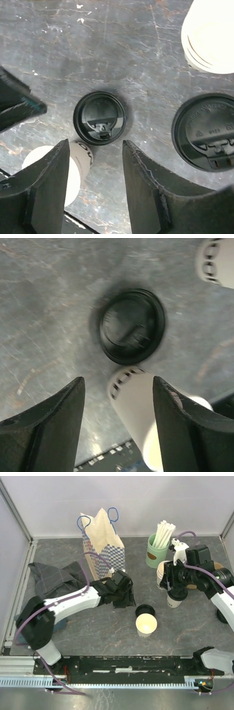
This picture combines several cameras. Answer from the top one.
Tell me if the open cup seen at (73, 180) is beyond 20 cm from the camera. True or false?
True.

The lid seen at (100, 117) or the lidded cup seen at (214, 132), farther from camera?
The lid.

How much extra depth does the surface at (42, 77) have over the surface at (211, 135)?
Approx. 15.9 cm.

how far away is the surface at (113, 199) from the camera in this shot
Approx. 40.5 cm.

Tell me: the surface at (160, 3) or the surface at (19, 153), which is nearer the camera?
The surface at (160, 3).

